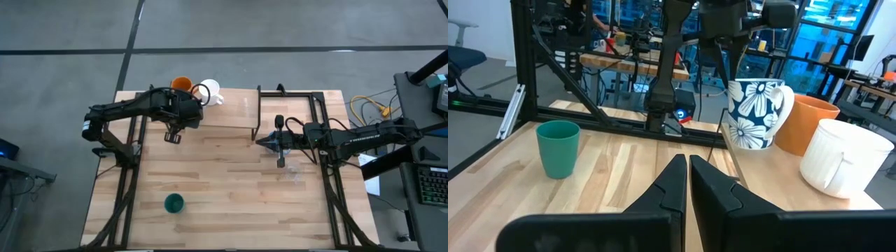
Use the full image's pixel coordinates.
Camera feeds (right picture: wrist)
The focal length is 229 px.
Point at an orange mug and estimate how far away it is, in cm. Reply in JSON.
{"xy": [809, 123], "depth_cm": 38.7}
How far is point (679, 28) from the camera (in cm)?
54.3
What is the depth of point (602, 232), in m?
0.034
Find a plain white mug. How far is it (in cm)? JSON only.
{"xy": [844, 158], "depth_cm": 27.3}
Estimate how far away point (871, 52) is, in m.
3.454
